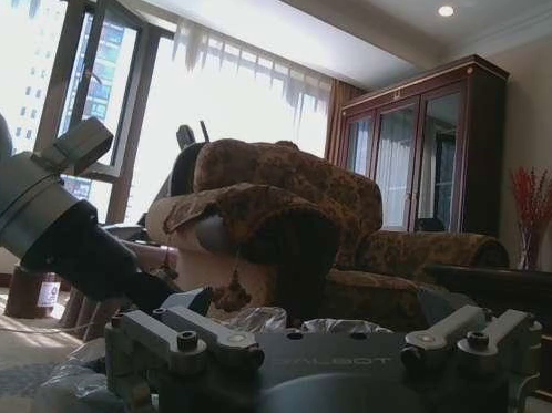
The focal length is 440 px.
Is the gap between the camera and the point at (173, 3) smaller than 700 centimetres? Yep
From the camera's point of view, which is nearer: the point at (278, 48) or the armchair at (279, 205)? The armchair at (279, 205)
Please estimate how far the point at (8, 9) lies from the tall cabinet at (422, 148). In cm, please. 325.2 centimetres
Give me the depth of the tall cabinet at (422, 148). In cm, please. 326.7 centimetres
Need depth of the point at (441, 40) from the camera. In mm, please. 3603 millimetres
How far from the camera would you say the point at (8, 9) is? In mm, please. 3198 millimetres
